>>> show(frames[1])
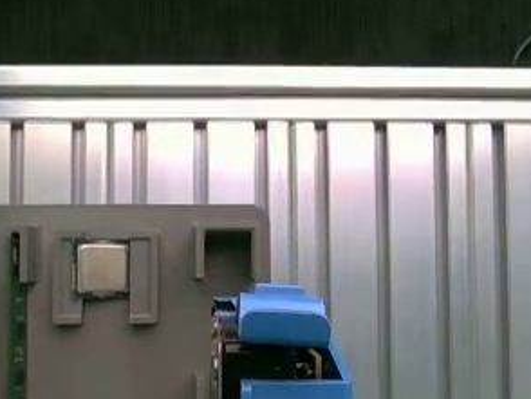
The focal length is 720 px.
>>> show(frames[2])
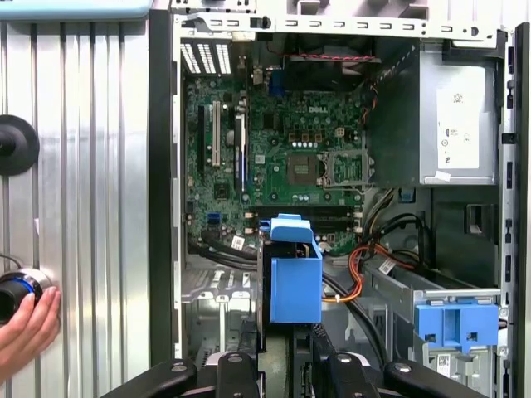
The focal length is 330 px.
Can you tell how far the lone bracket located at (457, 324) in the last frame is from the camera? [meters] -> 0.315 m
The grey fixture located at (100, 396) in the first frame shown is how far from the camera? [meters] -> 0.436 m
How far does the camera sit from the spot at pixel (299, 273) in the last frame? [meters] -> 0.136 m
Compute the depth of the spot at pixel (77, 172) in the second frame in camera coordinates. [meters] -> 0.456 m
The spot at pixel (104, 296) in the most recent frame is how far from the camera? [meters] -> 0.460 m
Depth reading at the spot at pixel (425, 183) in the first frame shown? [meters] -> 0.481 m
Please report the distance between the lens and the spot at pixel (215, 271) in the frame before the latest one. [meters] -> 0.452 m
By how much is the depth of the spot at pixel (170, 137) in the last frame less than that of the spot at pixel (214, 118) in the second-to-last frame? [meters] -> 0.179 m
